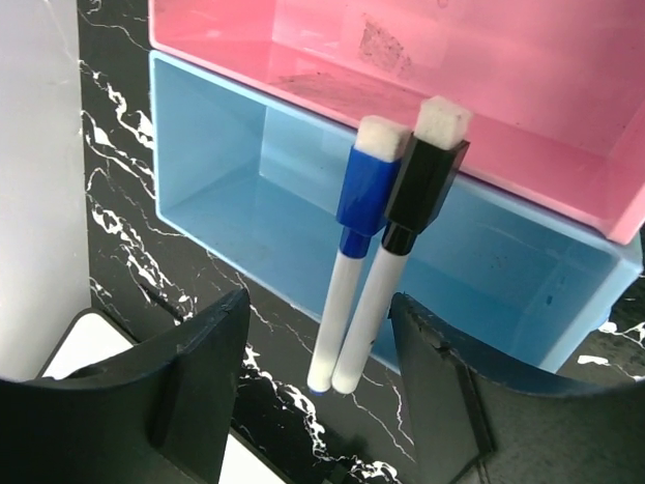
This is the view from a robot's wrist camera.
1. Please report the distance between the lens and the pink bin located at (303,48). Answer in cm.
about 19.5 cm
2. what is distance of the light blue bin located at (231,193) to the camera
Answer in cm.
about 21.4 cm
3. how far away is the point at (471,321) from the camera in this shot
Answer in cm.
about 16.9 cm
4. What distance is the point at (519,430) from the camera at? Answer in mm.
about 53 mm
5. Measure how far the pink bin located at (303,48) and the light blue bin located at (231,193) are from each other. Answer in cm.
about 8.0 cm
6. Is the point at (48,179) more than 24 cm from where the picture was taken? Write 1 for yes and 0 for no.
1
